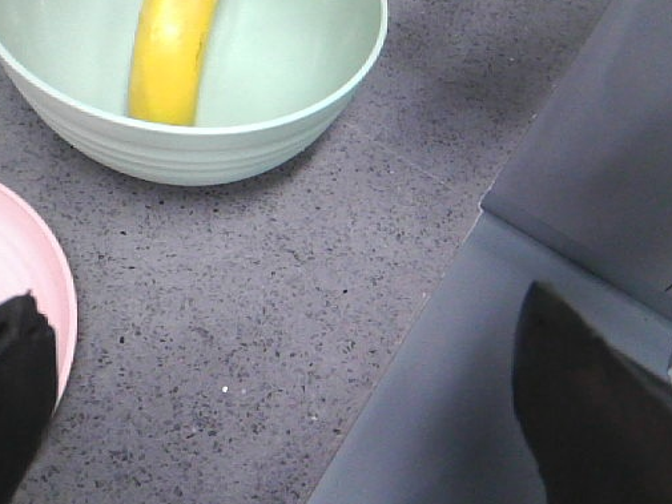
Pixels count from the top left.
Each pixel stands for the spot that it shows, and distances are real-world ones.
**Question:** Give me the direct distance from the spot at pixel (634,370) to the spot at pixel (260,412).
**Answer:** ~24.0 cm

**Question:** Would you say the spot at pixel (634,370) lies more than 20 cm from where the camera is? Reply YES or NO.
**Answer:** NO

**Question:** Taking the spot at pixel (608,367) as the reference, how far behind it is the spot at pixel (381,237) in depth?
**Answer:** ~28.0 cm

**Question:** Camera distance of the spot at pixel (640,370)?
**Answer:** ~8.5 cm

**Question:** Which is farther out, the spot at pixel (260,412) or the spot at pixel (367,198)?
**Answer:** the spot at pixel (367,198)

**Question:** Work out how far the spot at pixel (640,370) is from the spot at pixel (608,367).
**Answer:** ~0.4 cm

